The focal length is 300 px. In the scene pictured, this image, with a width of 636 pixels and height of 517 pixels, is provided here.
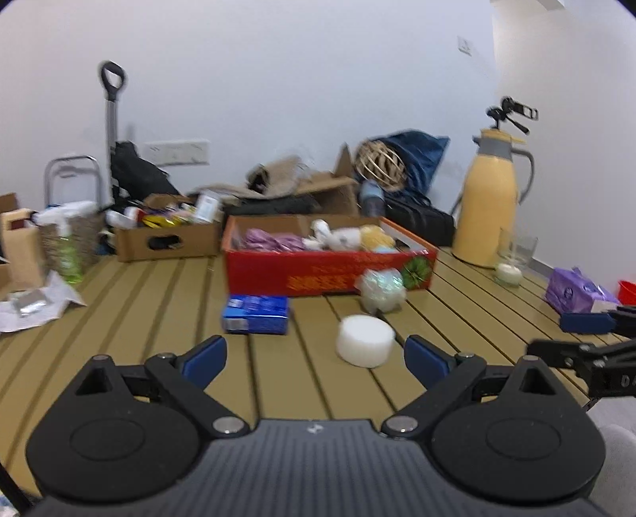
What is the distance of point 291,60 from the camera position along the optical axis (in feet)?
3.053

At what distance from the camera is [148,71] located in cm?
80.3

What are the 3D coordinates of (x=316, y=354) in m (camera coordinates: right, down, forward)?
(0.000, 0.093, 0.301)

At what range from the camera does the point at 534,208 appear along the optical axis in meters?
1.501

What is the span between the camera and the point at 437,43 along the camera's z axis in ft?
3.303

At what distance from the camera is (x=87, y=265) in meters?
0.443

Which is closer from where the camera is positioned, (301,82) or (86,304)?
(86,304)

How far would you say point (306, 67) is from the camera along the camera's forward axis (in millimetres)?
954

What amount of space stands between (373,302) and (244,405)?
21.1 cm

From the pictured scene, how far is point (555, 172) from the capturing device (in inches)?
51.21

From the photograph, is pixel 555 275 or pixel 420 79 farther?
pixel 420 79

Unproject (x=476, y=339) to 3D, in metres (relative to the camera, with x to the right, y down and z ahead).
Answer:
(0.204, 0.094, 0.332)

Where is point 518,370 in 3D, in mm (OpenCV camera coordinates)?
(64, 33, 74)

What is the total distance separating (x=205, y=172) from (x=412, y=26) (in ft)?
3.659

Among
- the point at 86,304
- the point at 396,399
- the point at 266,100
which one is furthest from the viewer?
the point at 266,100

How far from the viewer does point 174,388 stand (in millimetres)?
72

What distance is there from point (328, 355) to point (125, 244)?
17.31 inches

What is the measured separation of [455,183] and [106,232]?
1.407 m

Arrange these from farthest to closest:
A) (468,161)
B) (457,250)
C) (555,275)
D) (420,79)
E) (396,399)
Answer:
(468,161) > (420,79) > (457,250) > (555,275) > (396,399)

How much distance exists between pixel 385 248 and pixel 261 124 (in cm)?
76.1

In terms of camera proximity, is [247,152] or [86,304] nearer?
[86,304]

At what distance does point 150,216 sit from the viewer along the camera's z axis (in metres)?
0.518

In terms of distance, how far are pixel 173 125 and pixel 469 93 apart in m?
1.338
